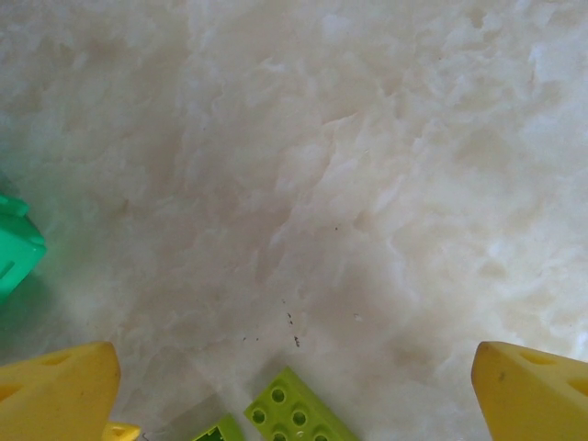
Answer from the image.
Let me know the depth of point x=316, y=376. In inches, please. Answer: That's 8.5 in.
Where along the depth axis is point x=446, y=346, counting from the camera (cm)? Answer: It's 20.4 cm away.
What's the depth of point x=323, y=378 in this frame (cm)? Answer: Close to 21.5 cm.
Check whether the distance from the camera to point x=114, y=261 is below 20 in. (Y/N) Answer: Y.
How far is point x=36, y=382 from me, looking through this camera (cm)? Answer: I'd say 6.9 cm.
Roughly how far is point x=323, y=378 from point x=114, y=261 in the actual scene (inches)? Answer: About 6.5 in apart.
